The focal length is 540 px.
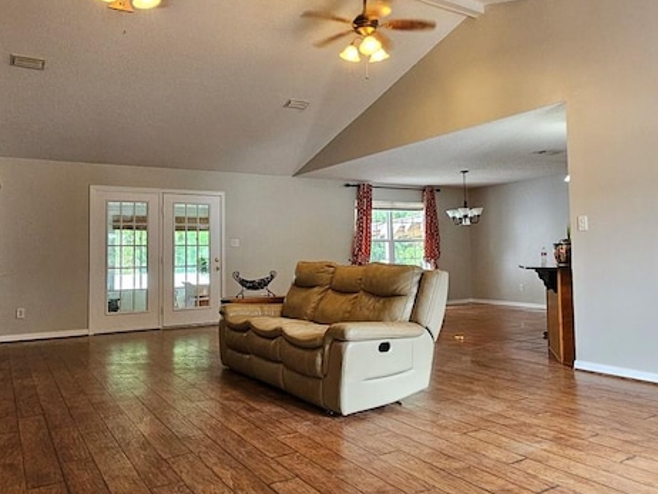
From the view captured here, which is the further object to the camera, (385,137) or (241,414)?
(385,137)

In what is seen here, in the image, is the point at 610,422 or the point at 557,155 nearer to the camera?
the point at 610,422

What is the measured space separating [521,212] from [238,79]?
233 inches

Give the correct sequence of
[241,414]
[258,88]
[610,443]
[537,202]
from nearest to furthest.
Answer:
[610,443] → [241,414] → [258,88] → [537,202]

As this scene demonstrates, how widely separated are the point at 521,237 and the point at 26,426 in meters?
8.14

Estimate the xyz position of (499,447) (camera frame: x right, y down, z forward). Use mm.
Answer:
(880, 1032, 2773)

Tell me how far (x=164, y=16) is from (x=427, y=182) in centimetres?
588

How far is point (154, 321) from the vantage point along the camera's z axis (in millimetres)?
7650

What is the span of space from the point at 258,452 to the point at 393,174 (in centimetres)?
615

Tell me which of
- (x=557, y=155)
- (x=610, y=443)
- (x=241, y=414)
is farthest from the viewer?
(x=557, y=155)

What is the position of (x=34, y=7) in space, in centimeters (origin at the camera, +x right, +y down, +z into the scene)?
(-233, -190, 432)

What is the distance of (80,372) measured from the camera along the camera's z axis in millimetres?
4895

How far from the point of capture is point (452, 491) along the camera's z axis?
2286 millimetres

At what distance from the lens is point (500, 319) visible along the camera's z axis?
25.6ft

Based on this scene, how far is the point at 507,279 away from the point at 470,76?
5472mm

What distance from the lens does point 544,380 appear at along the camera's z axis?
413 cm

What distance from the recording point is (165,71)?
543cm

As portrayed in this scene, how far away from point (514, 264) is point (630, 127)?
5848 millimetres

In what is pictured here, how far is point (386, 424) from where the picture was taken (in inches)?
127

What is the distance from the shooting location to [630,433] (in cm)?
290

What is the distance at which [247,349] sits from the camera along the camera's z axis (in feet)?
14.1

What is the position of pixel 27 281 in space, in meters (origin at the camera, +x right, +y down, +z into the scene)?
(-3.70, 0.41, 6.88)

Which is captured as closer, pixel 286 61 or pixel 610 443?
pixel 610 443
